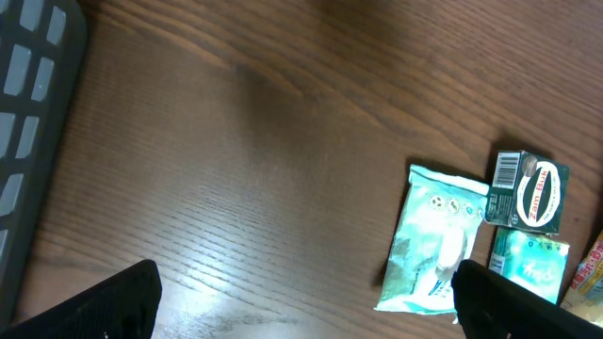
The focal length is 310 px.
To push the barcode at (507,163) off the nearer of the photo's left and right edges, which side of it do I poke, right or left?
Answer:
left
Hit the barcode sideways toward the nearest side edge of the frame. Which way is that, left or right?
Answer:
right
